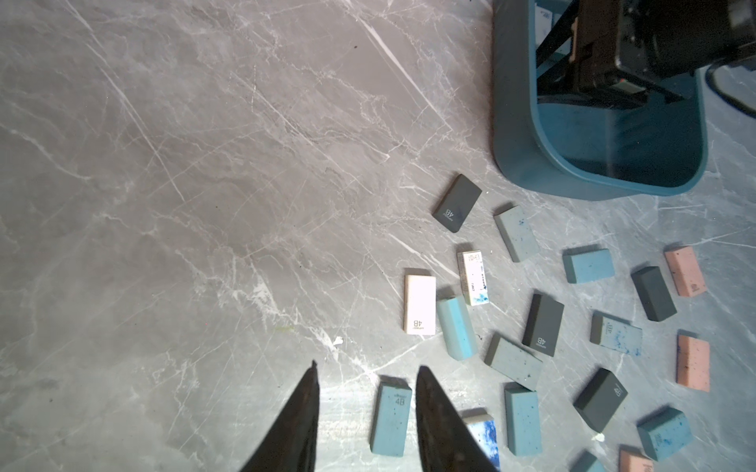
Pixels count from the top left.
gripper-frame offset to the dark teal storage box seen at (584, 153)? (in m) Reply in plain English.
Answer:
Shift 0.220 meters to the right, 0.033 meters up and 0.213 meters forward.
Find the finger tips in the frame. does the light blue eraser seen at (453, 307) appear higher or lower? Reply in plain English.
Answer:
The light blue eraser seen at (453, 307) is higher in the frame.
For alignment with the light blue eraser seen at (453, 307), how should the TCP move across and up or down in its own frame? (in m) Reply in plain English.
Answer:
The sideways and vertical offset from the gripper's axis to the light blue eraser seen at (453, 307) is 0.067 meters to the right and 0.060 meters down.
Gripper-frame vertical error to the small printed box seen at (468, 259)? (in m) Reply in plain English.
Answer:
The up/down offset of the small printed box seen at (468, 259) from the tool axis, in the end effector's frame, is 0.033 meters down.
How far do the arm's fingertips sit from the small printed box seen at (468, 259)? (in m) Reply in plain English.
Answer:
0.157 meters, roughly.
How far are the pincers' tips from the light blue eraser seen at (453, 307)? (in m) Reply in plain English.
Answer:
I'd put it at 0.137 meters.
